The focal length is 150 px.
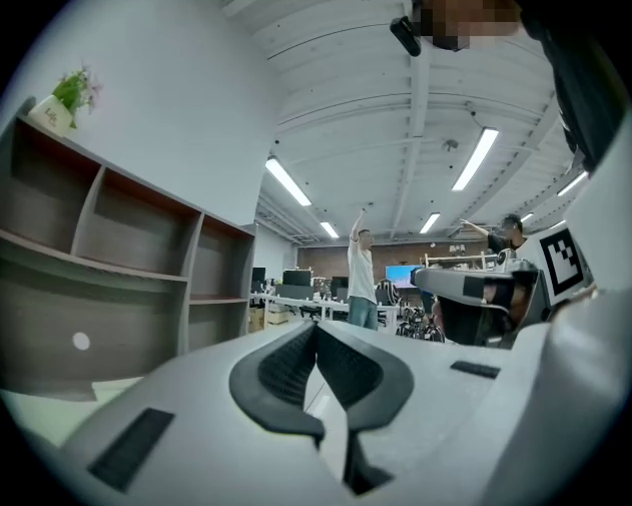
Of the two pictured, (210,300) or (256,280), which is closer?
(210,300)

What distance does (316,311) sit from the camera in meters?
3.220

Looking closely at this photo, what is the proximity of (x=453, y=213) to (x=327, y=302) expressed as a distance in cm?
454.3

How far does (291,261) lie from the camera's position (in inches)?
219.69

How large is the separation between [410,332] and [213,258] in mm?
2685

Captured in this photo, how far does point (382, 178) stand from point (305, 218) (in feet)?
8.024

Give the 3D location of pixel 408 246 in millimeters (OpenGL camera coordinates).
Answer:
(3305, 204, -4925)

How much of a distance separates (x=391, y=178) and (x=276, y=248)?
3.998m

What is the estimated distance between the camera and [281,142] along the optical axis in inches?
72.63

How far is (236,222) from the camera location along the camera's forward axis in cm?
69.4

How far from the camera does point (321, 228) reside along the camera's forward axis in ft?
16.476

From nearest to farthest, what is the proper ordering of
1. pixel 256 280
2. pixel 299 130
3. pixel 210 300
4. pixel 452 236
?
pixel 210 300 < pixel 299 130 < pixel 256 280 < pixel 452 236

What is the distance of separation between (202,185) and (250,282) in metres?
0.455

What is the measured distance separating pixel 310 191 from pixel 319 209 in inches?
33.65

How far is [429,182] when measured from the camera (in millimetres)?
2487

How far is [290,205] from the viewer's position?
3.708 metres

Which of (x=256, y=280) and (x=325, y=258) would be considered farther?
(x=325, y=258)

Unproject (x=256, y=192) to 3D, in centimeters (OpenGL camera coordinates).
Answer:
(-35.3, 35.9, -83.0)

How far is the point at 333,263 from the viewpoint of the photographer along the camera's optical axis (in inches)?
210.49

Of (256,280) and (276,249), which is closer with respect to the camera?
(256,280)

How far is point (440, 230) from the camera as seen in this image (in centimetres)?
464.0

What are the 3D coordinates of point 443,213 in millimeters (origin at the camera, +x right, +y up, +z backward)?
(3789, 1146, -3633)

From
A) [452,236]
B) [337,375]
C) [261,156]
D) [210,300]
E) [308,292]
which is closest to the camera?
[337,375]
